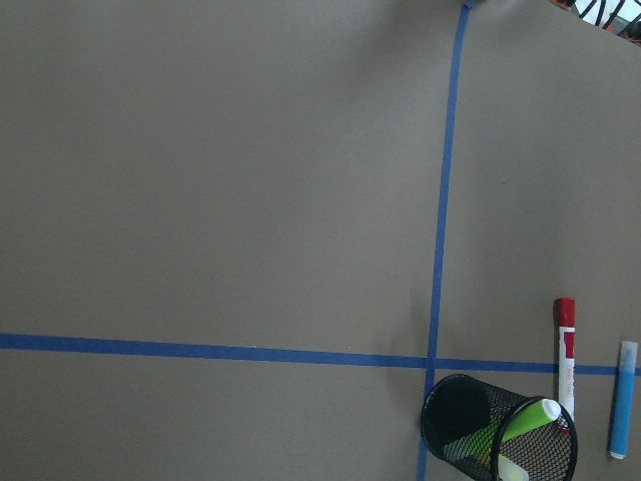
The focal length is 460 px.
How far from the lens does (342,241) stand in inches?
15.99

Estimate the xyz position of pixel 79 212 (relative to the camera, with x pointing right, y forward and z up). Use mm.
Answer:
(-170, 327, 21)

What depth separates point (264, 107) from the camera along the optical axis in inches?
15.04

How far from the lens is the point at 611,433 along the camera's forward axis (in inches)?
20.96

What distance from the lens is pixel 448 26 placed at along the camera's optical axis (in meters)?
0.46

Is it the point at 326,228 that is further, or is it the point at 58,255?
the point at 326,228

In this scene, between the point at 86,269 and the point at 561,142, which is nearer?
the point at 86,269

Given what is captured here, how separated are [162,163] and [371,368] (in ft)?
0.81

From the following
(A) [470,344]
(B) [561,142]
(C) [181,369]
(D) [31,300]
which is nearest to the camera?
(D) [31,300]

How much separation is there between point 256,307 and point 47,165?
0.595ft

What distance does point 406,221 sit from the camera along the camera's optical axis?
1.418 feet

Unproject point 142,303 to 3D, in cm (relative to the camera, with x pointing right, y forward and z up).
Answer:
(-13.1, 34.2, -4.5)

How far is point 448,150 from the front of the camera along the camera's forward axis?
1.487 ft

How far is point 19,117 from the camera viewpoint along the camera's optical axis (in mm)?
315

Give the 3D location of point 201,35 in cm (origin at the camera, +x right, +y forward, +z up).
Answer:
(-9.3, 36.4, 16.2)

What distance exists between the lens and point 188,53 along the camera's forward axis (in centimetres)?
36.0

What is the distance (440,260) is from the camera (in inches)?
17.57

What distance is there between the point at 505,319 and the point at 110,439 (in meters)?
0.37

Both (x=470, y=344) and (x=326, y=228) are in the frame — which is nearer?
(x=326, y=228)

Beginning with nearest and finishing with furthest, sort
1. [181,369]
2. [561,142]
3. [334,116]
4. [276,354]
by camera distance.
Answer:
[181,369] → [276,354] → [334,116] → [561,142]

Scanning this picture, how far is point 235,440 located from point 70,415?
0.12 m

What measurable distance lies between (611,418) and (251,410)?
42.8 cm

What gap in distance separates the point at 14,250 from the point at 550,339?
0.50 m
